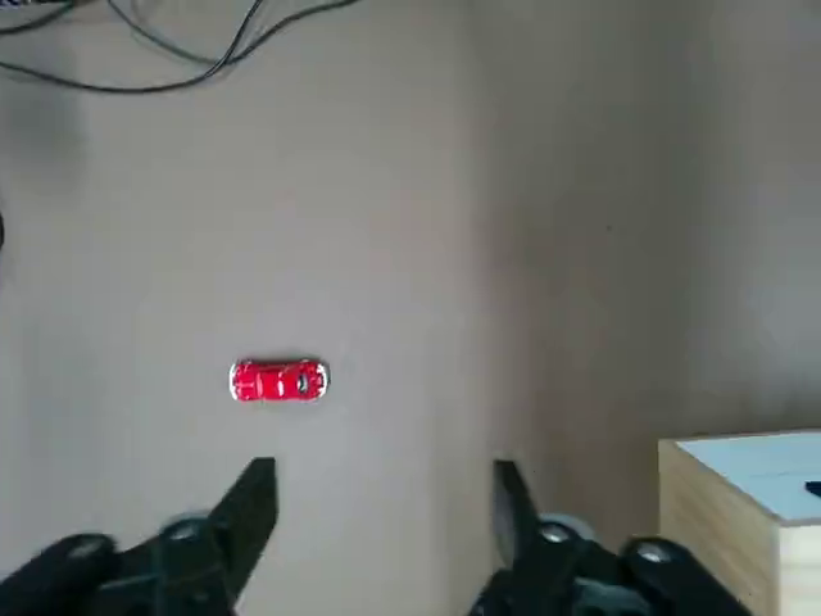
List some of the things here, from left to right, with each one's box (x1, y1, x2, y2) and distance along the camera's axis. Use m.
- black cable: [108, 0, 360, 65]; 0.575 m
- red toy car: [230, 359, 330, 402]; 0.586 m
- wooden box: [659, 431, 821, 616]; 0.450 m

